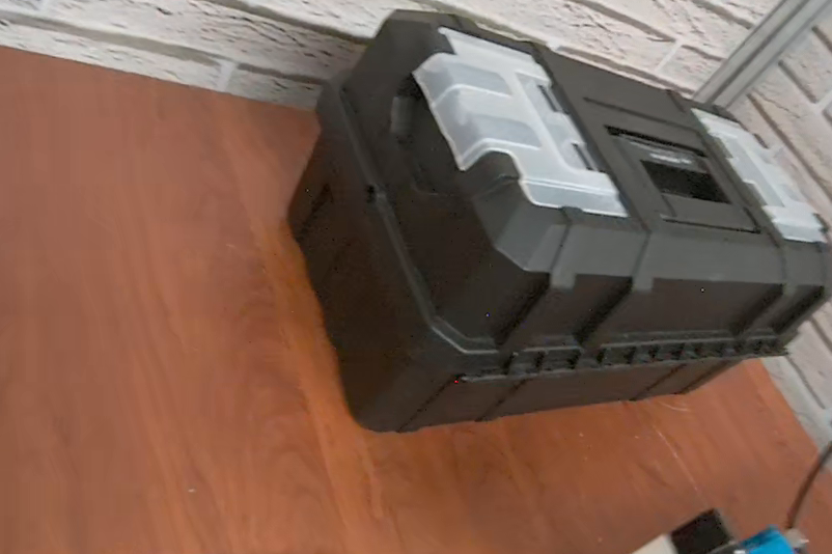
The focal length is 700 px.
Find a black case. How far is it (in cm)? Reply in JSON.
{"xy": [497, 307], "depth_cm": 36.4}
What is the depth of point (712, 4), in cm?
75.3
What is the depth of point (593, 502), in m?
0.525
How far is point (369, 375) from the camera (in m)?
0.433
